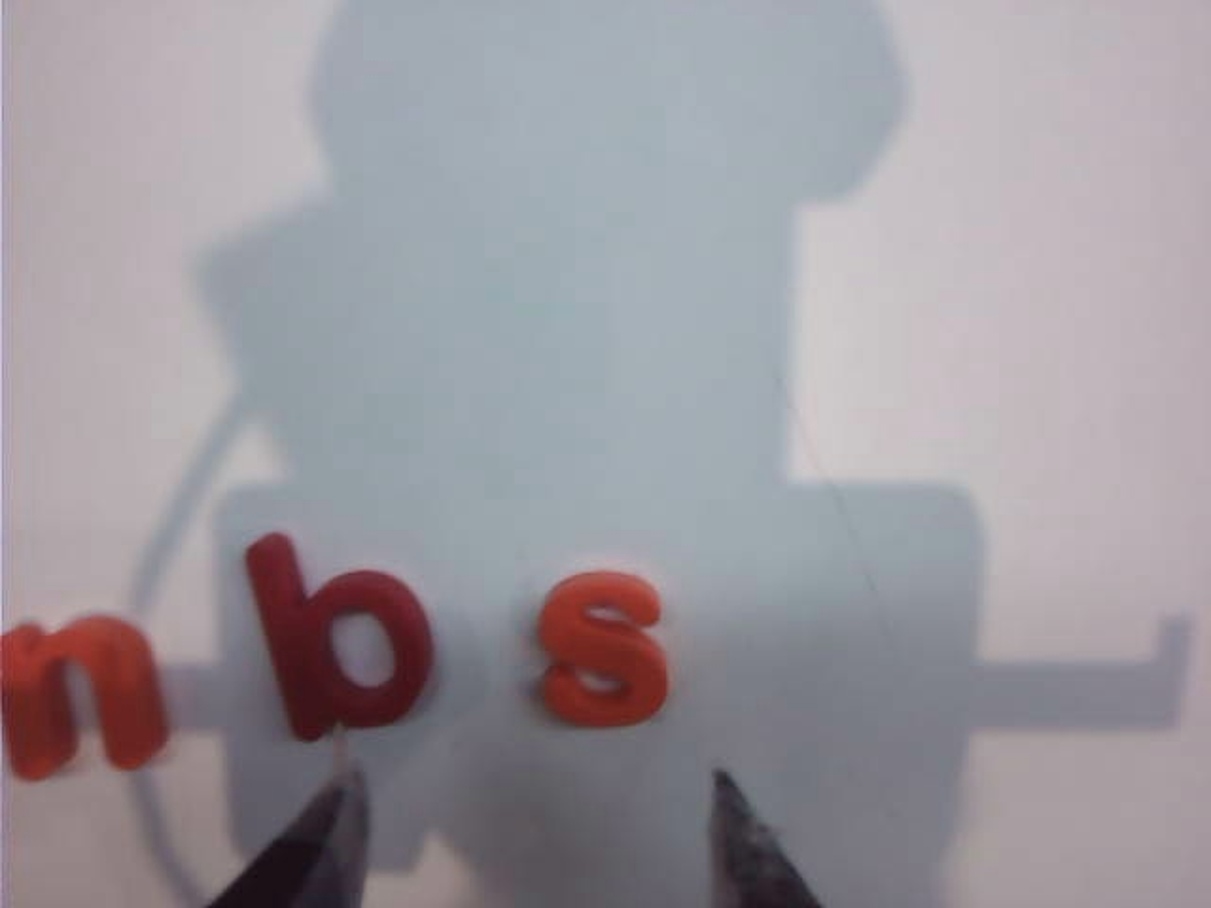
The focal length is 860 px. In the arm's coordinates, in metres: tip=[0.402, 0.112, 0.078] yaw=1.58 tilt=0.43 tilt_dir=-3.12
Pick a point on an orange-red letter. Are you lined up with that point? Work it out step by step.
Orange-red letter: at (587, 642)
Going straight down, the gripper lands at: (563, 665)
Error right in the image ≈ 0.003 m
Error up in the image ≈ 0.004 m
Image right, in the arm's axes = (cos(yaw), sin(yaw)) = (cos(1.58), sin(1.58)) = (-0.009, 1.000)
Image up, in the arm's axes = (-sin(yaw), cos(yaw)) = (-1.000, -0.009)
Move = error right × image right + error up × image up = 0.003 × (-0.009, 1.000) + 0.004 × (-1.000, -0.009) = (-0.004, 0.003) m
Goal = tip + move = (0.402, 0.112) + (-0.004, 0.003) = (0.398, 0.115) m
Length of the move = √((-0.004)² + 0.003²) = 0.005 m
Lined up (within 0.02 m)? 0.005 < 0.02, so yes
